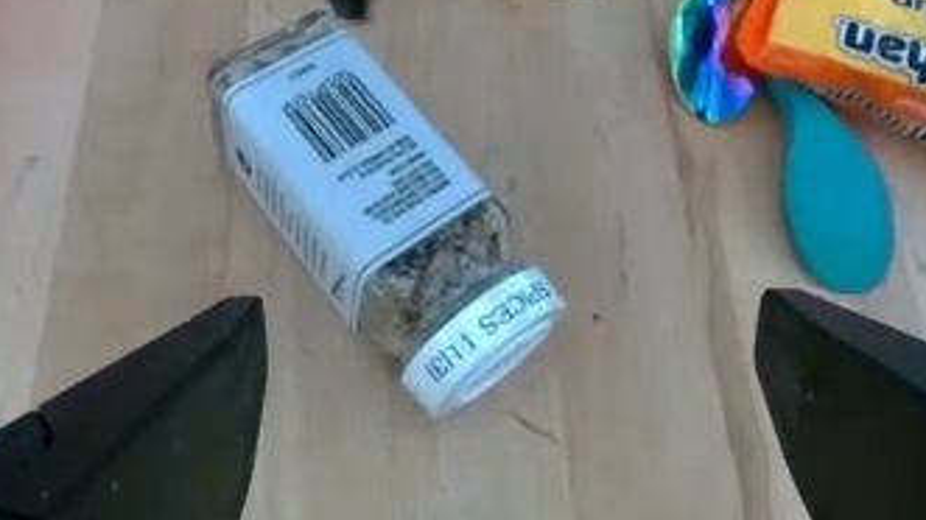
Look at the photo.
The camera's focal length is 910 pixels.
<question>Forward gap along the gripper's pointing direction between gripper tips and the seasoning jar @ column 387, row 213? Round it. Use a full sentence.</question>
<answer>For the fingertips to be even with the seasoning jar @ column 387, row 213, the arm must advance 4 in.</answer>
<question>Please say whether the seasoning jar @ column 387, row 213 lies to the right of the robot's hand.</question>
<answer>nope</answer>
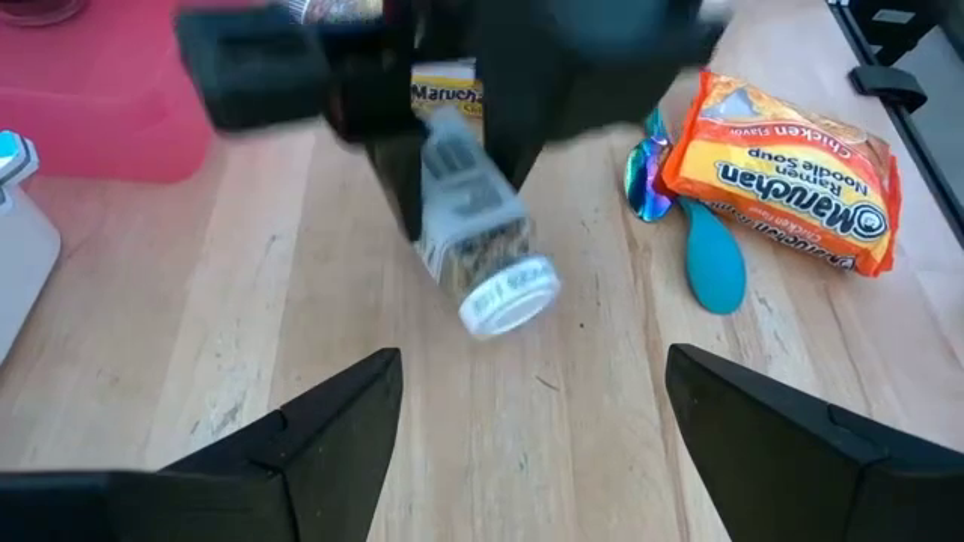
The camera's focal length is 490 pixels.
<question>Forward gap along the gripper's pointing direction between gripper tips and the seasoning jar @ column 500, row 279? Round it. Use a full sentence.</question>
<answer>For the fingertips to be even with the seasoning jar @ column 500, row 279, the arm must advance 3 in.</answer>
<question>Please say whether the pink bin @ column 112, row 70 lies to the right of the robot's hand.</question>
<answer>nope</answer>
